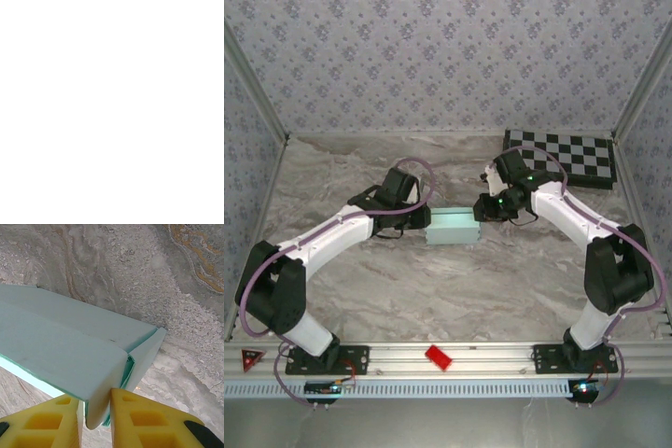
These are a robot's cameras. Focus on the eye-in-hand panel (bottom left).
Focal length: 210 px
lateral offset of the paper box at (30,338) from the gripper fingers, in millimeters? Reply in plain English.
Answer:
Looks like 30 mm to the left.
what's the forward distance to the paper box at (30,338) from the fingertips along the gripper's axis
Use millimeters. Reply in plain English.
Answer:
13 mm or so.
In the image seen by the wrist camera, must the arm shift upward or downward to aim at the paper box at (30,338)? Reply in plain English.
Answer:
Up, in the image.
